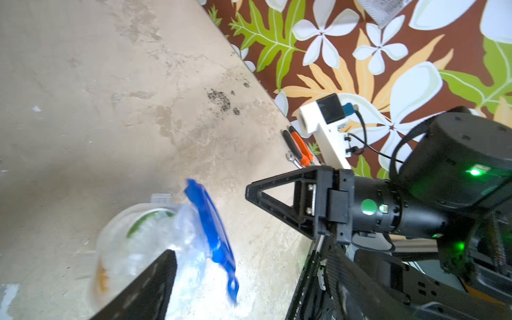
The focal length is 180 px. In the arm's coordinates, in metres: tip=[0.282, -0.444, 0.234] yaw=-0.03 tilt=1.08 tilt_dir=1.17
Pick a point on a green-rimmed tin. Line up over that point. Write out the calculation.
Green-rimmed tin: at (146, 216)
Where the gripper would land: (170, 261)
Gap right in the image ≈ -0.051 m
Gap up in the image ≈ 0.026 m
Image right, in the arm's axes = (cos(yaw), sin(yaw)) = (cos(-0.03), sin(-0.03)) = (1.000, -0.030)
Image up, in the arm's axes = (-sin(yaw), cos(yaw)) = (0.030, 1.000)
Move = gap right · image right + gap up · image up = -0.051 · (1.000, -0.030) + 0.026 · (0.030, 1.000) = (-0.050, 0.028) m
Goal = tip + move = (0.282, -0.444) + (-0.050, 0.028) = (0.232, -0.416) m
Distance to move = √((-0.050)² + 0.028²) = 0.057 m
Lined up to begin with (within 0.02 m)? 0.057 ≥ 0.02, so no
